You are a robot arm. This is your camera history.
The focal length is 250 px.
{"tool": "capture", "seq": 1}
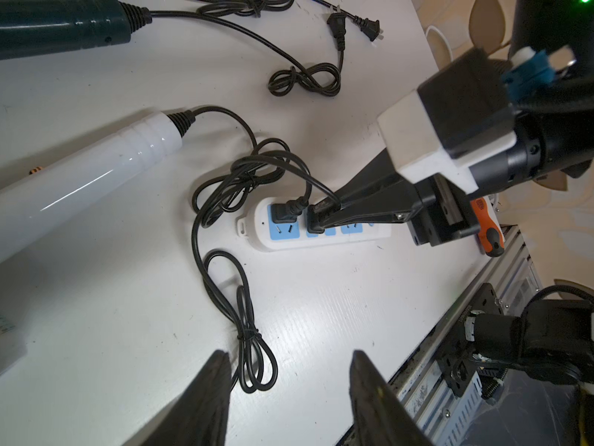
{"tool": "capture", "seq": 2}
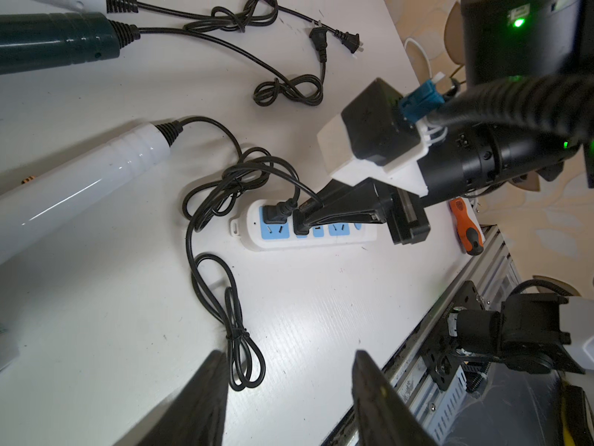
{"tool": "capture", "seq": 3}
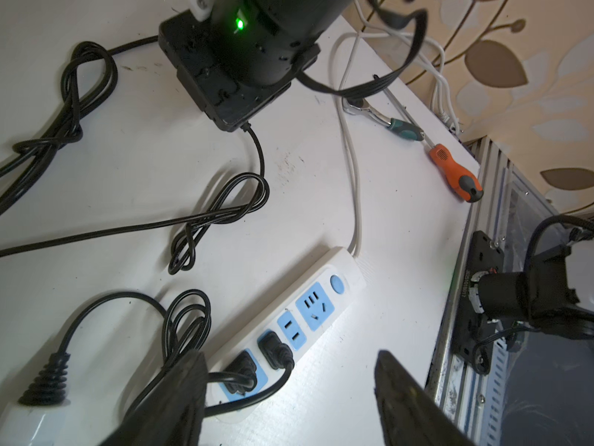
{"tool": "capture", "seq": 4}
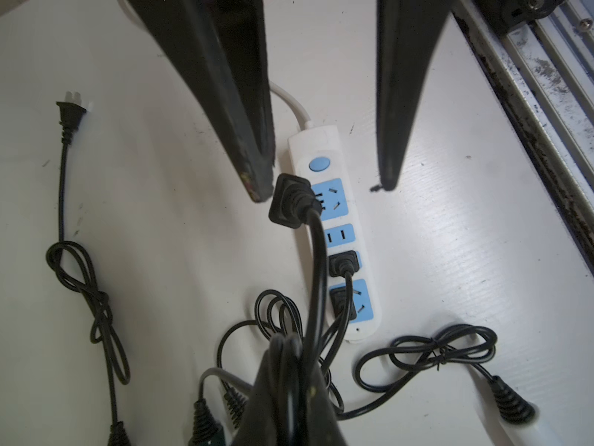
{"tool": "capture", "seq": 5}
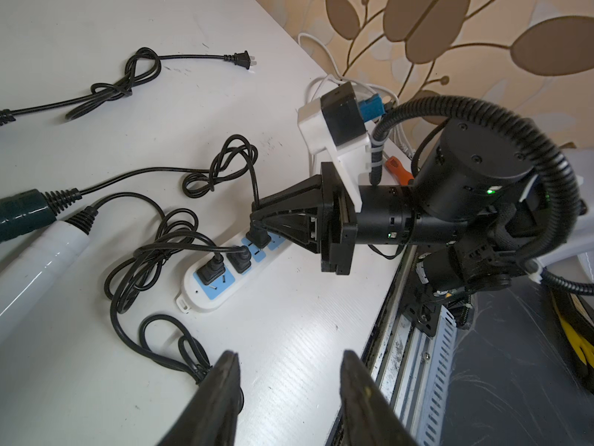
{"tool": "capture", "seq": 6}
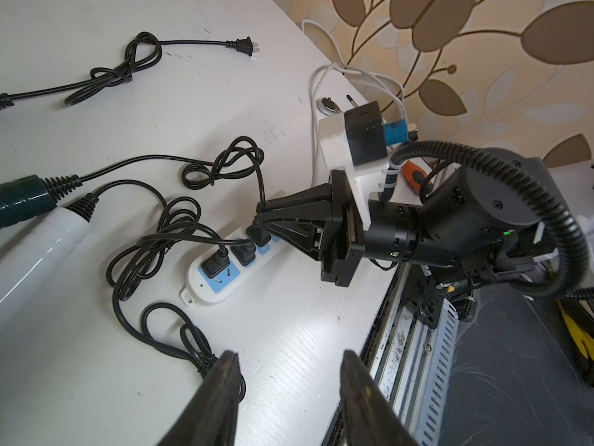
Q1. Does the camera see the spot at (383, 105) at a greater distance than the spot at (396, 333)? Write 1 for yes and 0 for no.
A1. 1

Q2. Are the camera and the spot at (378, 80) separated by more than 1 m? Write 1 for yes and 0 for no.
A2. 0

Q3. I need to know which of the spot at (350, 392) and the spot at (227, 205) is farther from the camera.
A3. spot at (227, 205)

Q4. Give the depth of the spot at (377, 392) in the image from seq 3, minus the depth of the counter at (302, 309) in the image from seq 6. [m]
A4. -0.227

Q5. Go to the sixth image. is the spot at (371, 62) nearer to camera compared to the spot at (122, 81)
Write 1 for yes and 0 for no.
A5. 0

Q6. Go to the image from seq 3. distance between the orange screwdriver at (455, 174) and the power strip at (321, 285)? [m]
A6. 0.307

